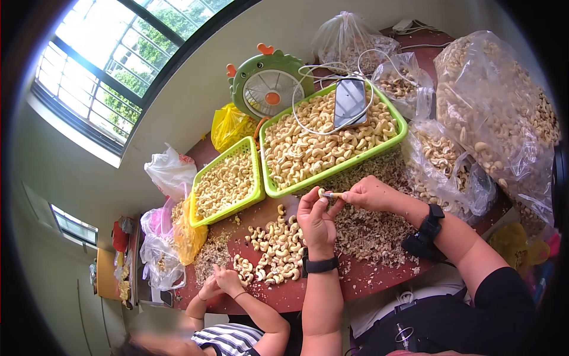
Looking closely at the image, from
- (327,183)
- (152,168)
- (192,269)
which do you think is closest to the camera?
(327,183)

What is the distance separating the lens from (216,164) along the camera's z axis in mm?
638

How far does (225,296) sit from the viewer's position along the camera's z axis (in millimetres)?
497

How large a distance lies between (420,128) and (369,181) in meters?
0.183

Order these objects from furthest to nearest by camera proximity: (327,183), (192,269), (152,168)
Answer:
(152,168), (192,269), (327,183)

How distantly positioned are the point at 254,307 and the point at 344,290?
220 mm

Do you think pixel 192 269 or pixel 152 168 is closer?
pixel 192 269

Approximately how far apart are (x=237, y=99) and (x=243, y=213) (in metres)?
0.361

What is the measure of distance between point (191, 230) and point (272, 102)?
1.699ft

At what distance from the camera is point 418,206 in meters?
0.252

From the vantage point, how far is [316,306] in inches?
11.43

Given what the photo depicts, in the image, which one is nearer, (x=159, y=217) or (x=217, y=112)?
(x=217, y=112)

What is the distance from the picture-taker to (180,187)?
2.502 feet

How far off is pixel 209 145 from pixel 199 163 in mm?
116

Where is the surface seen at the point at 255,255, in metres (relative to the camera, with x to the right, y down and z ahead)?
(-0.096, 0.193, 0.480)

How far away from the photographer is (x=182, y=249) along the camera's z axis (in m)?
0.593

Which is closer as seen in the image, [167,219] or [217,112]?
[217,112]

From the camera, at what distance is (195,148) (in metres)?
0.979

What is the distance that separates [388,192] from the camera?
0.924 ft

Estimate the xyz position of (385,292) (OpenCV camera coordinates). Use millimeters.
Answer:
(245, 268, 359)

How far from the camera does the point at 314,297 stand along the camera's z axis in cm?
29.9

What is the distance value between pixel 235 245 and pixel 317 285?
32.1 cm

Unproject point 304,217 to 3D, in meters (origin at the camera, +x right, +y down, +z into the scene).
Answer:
(0.029, 0.058, 0.341)
